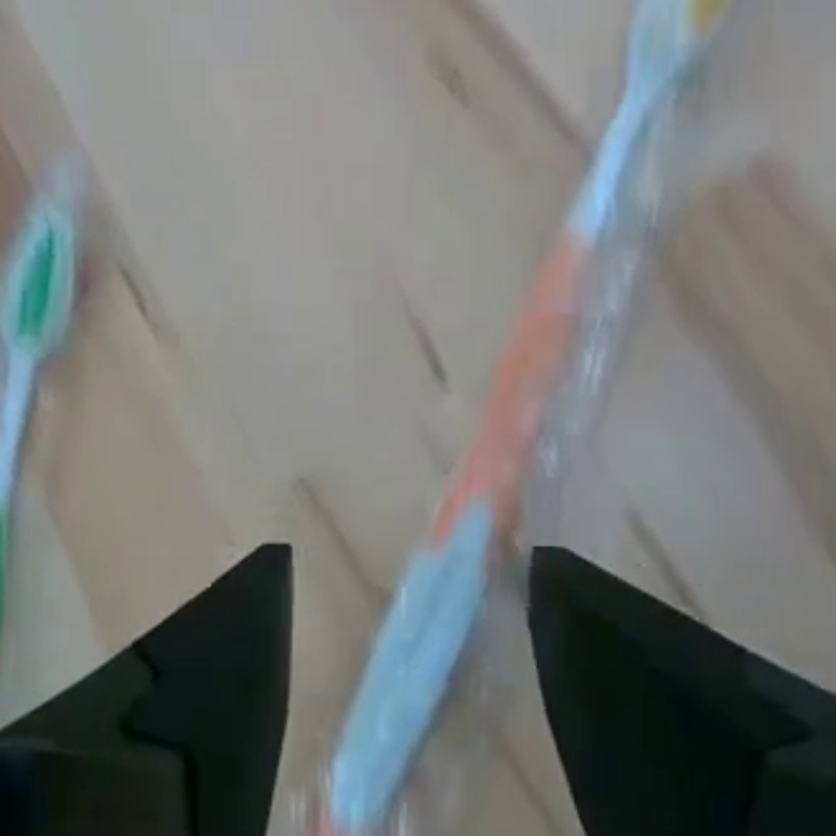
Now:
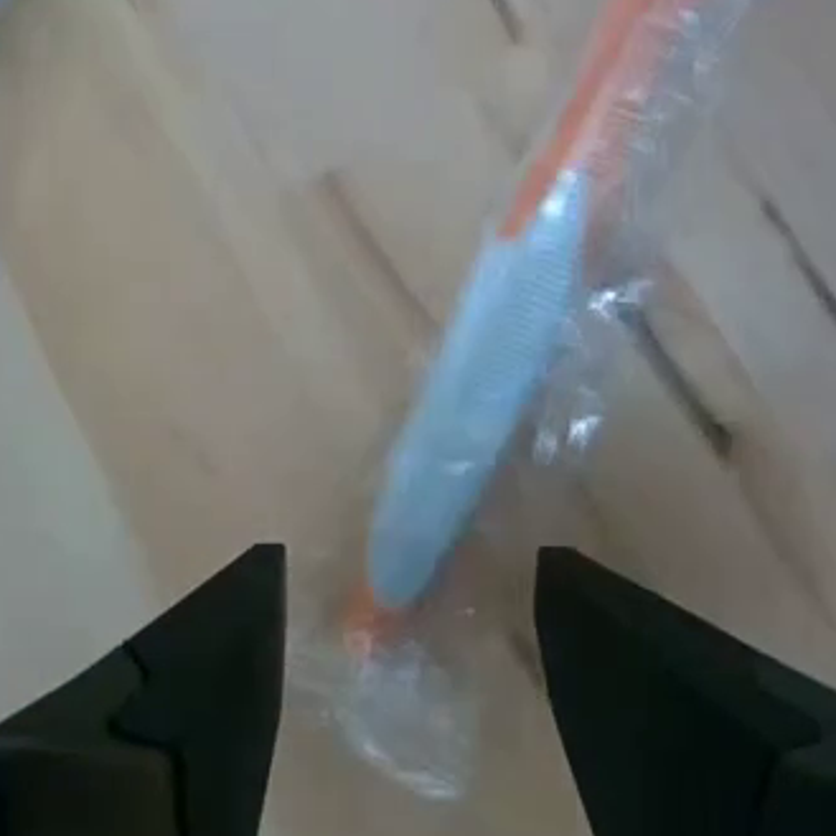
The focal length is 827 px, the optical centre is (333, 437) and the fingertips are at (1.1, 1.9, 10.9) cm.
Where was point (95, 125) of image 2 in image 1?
[132, 438]
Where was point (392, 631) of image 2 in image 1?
out of view
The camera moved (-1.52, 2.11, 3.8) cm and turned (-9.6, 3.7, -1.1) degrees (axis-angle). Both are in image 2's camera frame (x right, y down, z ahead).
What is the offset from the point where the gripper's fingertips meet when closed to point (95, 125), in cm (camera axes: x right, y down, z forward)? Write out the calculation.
Match in image 1: (132, 438)
Lens distortion: small
Corrected for the turn = (132, 438) rotated by (9.6, -3.7, 1.1) degrees = (72, 292)
Disparity in y = 292 - 125 = 167 px
Pixels from centre = 292 - 437 = -145 px
Depth = (focal length * move down - pixels from centre * move ahead) / disparity = (827 * 2.11 - (-145) * 3.8) / 167 = (1744.97 - (-551)) / 167 = 2295.97 / 167 = 13.7 cm
Right of the camera = (x - centre x) * depth / focal length = (95 - 333) * 13.7 / 827 = -3.9 cm
Down from the camera = (y - centre y) * depth / focal length = (125 - 437) * 13.7 / 827 = -5.2 cm
From the fingertips = (right, down, depth) - fingertips = (-3.9, -5.2, 13.7) - (1.1, 1.9, 10.9) = (-5.0, -7.1, 2.8) cm
Would closing now pinch that exact spot? no
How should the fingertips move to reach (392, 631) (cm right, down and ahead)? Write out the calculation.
Match in image 1: out of view, so can't triangulate
Estimated depth: about 11.8 cm
Right of the camera = (x - centre x) * depth / focal length = (392 - 333) * 11.8 / 827 = 0.8 cm
Down from the camera = (y - centre y) * depth / focal length = (631 - 437) * 11.8 / 827 = 2.8 cm
From the fingertips = (right, down, depth) - fingertips = (0.8, 2.8, 11.8) - (1.1, 1.9, 10.9) = (-0.3, 0.9, 0.9) cm
Would closing now pinch that exact spot? maybe
